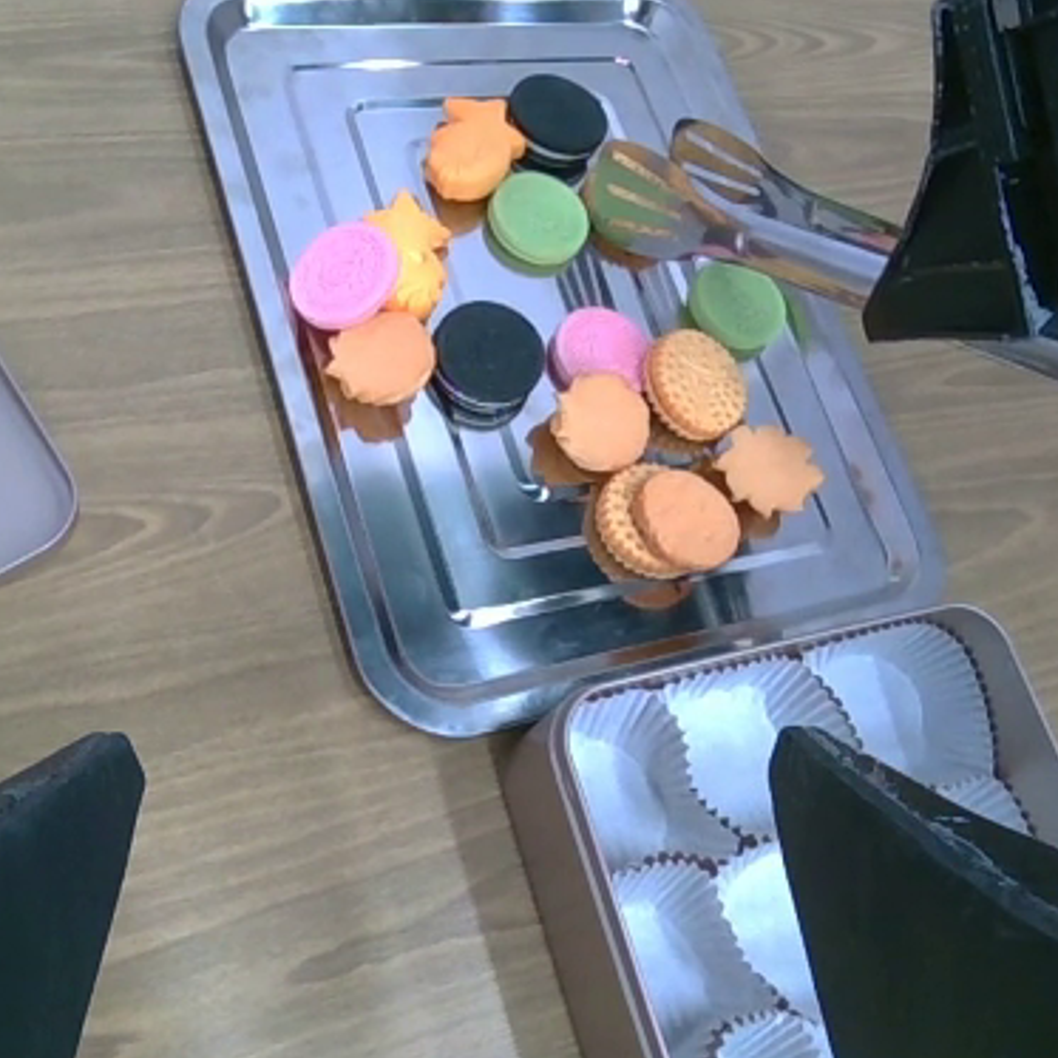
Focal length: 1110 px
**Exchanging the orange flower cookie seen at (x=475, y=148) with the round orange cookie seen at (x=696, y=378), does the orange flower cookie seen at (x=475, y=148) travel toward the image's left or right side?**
right

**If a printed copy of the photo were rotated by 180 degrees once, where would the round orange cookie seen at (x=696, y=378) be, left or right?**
left

